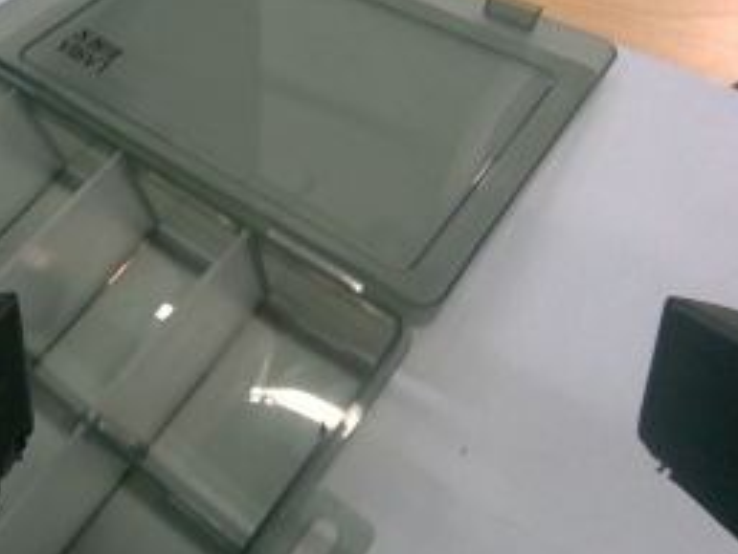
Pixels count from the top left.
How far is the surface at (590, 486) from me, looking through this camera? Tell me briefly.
17.9 cm.
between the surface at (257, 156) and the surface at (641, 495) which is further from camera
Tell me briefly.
the surface at (257, 156)
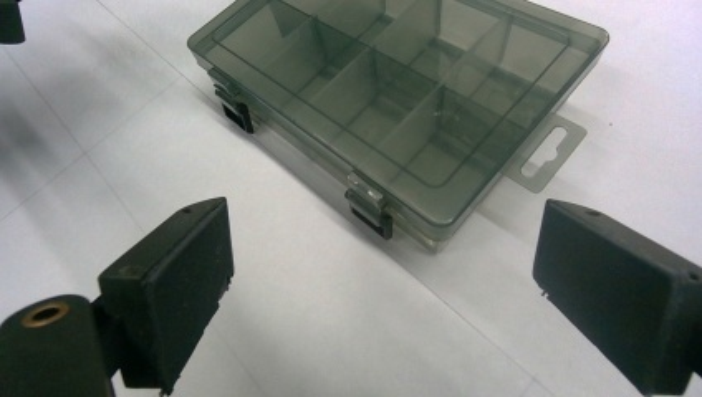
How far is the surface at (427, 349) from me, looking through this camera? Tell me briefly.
16.9 cm.
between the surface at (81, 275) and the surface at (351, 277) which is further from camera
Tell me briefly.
the surface at (81, 275)
